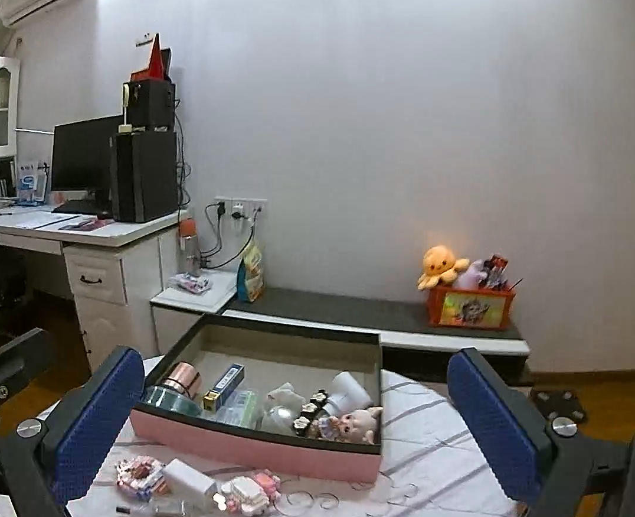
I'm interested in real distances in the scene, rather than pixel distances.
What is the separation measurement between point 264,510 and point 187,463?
0.101 m

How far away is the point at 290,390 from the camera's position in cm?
39.8

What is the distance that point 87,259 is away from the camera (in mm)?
1130

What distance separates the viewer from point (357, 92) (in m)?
1.339

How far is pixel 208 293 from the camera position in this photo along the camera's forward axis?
1403mm

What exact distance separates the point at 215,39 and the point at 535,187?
1.525 m

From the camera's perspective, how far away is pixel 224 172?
59.71 inches

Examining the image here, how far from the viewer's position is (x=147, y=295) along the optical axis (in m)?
1.301

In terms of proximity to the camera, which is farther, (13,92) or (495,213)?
(13,92)

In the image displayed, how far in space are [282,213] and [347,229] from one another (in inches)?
11.16

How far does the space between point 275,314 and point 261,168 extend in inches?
23.87

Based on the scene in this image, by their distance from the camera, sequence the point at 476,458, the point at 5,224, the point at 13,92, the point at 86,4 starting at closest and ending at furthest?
the point at 476,458 < the point at 5,224 < the point at 86,4 < the point at 13,92

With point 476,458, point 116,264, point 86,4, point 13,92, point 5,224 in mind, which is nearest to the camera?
point 476,458

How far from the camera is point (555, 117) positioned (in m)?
1.215

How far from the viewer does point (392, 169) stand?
55.17 inches

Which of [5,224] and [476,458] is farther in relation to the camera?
[5,224]

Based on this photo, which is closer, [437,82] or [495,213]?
[437,82]

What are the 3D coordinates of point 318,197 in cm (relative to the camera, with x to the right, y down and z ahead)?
(0.5, -24.8, 148.2)

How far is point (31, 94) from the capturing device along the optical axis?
5.237 feet

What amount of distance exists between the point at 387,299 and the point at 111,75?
175.3 cm

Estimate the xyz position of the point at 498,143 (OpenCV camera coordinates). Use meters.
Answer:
(0.741, -0.455, 1.297)

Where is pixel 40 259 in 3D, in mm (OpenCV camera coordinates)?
(-1844, 19, 1921)

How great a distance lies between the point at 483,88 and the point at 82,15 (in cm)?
213.5
